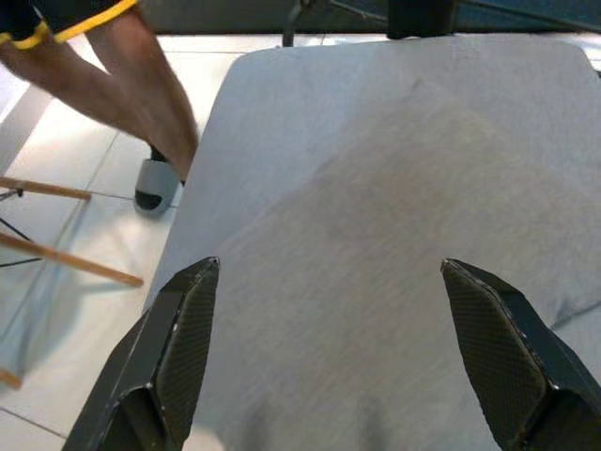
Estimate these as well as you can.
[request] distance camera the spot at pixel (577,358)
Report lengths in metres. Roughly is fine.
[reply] 0.07 m
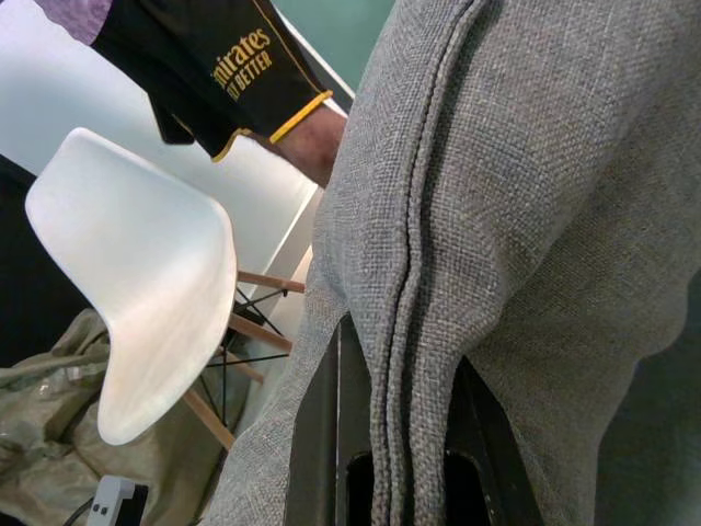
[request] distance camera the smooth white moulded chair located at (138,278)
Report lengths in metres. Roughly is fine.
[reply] 1.01 m
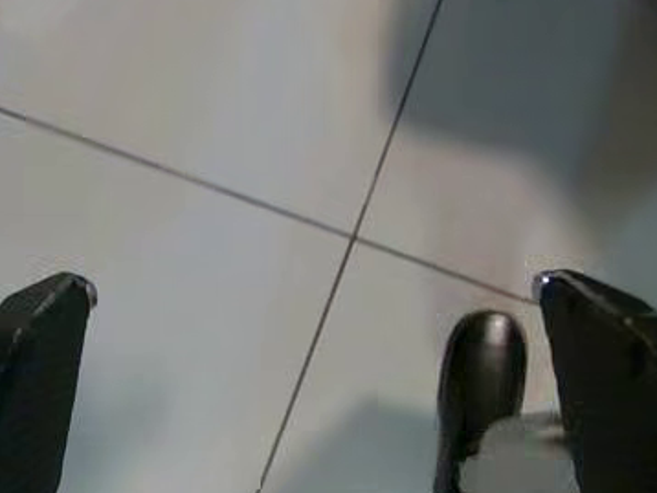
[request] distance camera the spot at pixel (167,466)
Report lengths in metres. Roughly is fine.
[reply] 0.72 m
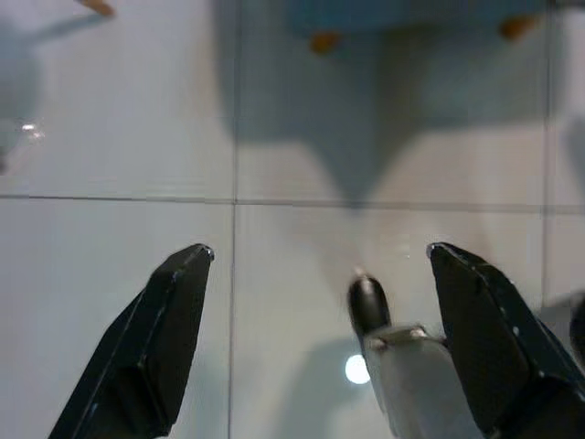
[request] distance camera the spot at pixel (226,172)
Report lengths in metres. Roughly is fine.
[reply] 0.71 m
